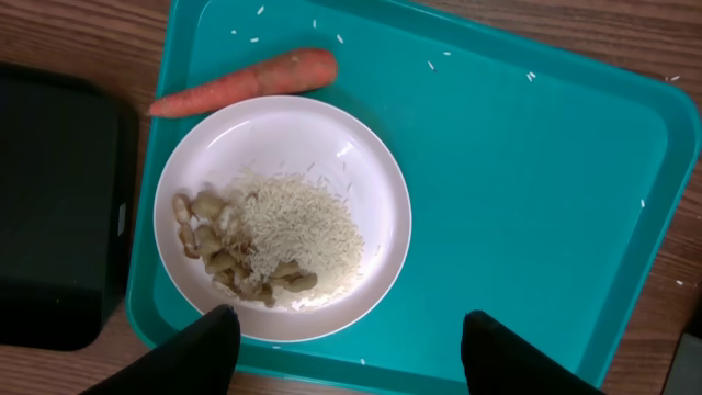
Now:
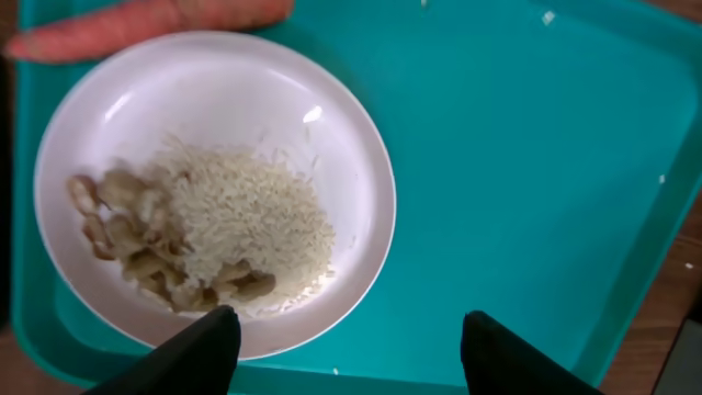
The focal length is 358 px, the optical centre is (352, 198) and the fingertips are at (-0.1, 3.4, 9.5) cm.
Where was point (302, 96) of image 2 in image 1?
[339, 137]
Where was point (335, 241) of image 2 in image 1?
[364, 249]
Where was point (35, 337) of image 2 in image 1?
[137, 313]
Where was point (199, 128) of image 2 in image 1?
[265, 161]
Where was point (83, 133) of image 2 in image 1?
[187, 164]
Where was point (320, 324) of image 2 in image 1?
[349, 317]
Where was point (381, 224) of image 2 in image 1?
[399, 236]
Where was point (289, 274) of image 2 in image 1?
[327, 274]
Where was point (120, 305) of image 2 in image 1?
[200, 293]
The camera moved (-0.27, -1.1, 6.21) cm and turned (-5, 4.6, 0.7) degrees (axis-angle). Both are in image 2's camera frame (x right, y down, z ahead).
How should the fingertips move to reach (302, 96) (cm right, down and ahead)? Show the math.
Same point in image 1: (339, 137)
Lens distortion: small
Without the rotation = (339, 137) rotated by (5, -4.6, -0.7) degrees = (309, 104)
Shift in y = 104 − 96 = 8 px, too small to triangulate
Depth ≈ 19.2 cm
Right of the camera = (x − centre x) × depth / focal length = (302 − 352) × 19.2 / 358 = -2.7 cm
Down from the camera = (y − centre y) × depth / focal length = (96 − 198) × 19.2 / 358 = -5.5 cm
From the fingertips = (right, down, depth) − fingertips = (-2.7, -5.5, 19.2) − (-0.1, 3.4, 9.5) = (-2.6, -8.9, 9.7) cm
Between the fingers? no
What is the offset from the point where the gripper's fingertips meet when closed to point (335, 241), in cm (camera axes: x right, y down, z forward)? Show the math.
Same point in image 1: (364, 249)
Lens distortion: small
Without the rotation = (364, 249) rotated by (5, -4.6, -0.7) degrees = (336, 217)
Shift in y = 217 − 241 = -24 px
Pixels from centre = 217 − 198 = 19 px
Depth = (focal length × move down − pixels from centre × move ahead) / shift = (358 × (-1.1) − 19 × 6.21) / (-24) = (-393.8 − 117.99) / (-24) = -511.79 / (-24) = 21.3 cm
Right of the camera = (x − centre x) × depth / focal length = (335 − 352) × 21.3 / 358 = -1.0 cm
Down from the camera = (y − centre y) × depth / focal length = (241 − 198) × 21.3 / 358 = 2.6 cm
From the fingertips = (right, down, depth) − fingertips = (-1.0, 2.6, 21.3) − (-0.1, 3.4, 9.5) = (-0.9, -0.8, 11.8) cm
Between the fingers? no
